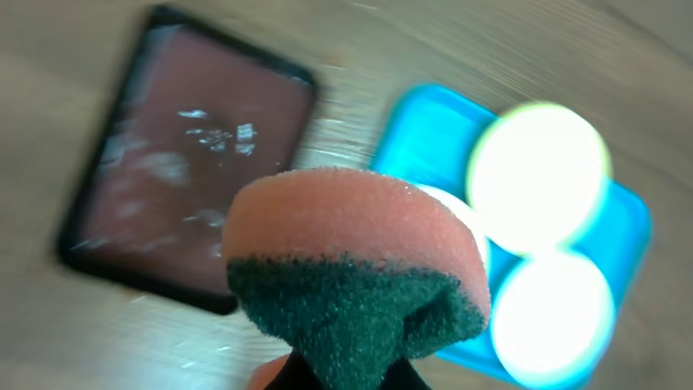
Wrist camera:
Estimate how far from the lens the spot at 210,18 is. Roughly is fine. Use a full sentence. -> The depth of the spot at 210,18 is 364mm.
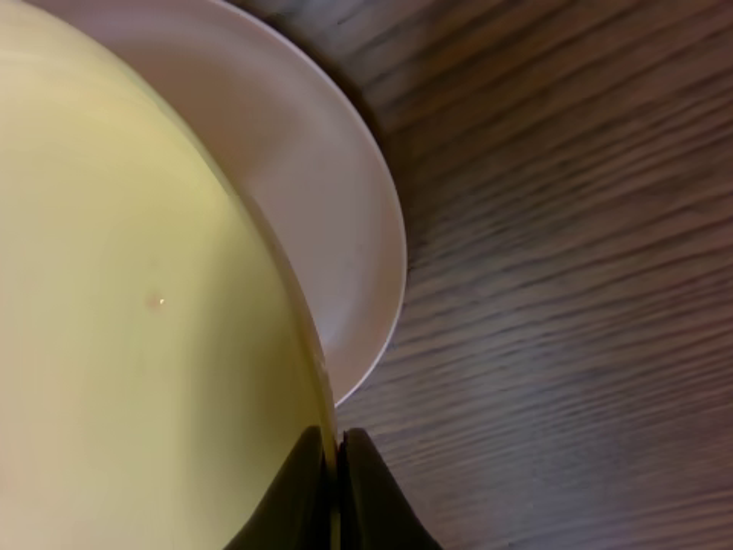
Estimate how far from the lens the spot at 402,219 is. Roughly is fine. Use a full sentence. -> The depth of the spot at 402,219 is 191mm.
